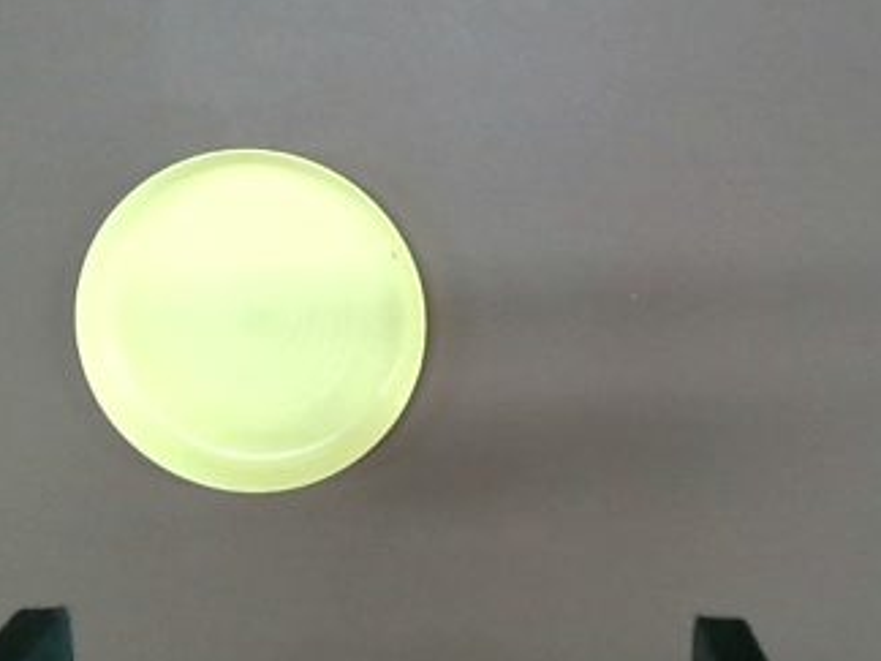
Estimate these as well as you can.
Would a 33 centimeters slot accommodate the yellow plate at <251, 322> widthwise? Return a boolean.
True
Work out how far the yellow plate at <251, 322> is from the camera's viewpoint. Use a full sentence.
The z-distance from the camera to the yellow plate at <251, 322> is 569 millimeters.
